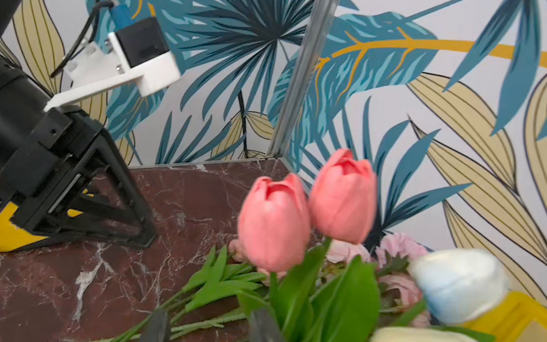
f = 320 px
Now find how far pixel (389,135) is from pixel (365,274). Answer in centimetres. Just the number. 45.0
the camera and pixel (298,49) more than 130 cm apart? No.
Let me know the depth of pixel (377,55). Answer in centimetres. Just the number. 61.8
